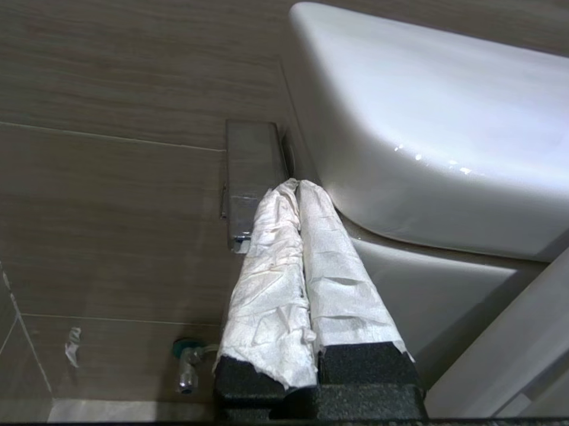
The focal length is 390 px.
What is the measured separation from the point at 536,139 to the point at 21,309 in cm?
60.1

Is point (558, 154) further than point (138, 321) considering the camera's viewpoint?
No

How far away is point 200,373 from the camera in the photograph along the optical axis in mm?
615

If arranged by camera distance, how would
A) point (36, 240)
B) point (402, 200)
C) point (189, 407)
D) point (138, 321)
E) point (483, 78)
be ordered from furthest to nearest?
point (189, 407), point (138, 321), point (36, 240), point (483, 78), point (402, 200)

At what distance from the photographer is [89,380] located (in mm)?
645

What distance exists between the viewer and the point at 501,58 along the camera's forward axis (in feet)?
0.695

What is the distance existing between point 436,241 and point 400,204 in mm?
21

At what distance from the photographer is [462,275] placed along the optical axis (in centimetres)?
14.3

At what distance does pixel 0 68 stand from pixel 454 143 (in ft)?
1.105

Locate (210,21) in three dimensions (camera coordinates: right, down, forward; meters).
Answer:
(-0.057, -0.147, 0.291)

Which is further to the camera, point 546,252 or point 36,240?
point 36,240

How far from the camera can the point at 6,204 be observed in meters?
0.379

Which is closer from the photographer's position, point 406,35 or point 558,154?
point 558,154

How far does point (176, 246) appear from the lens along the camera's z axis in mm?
455

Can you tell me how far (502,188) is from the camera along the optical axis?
120 millimetres

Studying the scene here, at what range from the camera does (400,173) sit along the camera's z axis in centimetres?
11.8

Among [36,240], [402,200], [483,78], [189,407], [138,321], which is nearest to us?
[402,200]

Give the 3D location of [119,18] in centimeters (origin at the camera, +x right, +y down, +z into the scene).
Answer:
(-12.3, -14.6, 27.8)

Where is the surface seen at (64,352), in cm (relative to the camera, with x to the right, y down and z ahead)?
(-35.2, 22.3, 58.2)

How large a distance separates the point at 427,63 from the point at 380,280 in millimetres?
100

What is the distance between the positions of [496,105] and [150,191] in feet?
1.090

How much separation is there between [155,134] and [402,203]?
0.943 feet

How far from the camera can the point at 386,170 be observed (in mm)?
119
